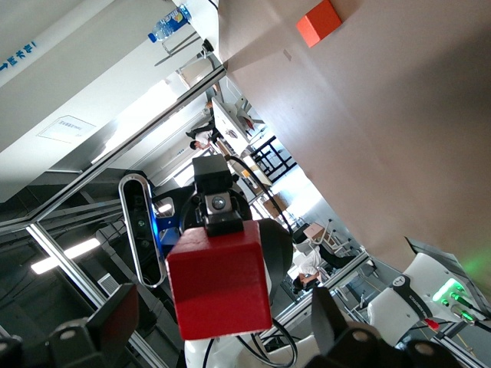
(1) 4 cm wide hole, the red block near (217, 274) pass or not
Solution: Nope.
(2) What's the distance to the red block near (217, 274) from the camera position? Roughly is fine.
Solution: I'd estimate 18 cm.
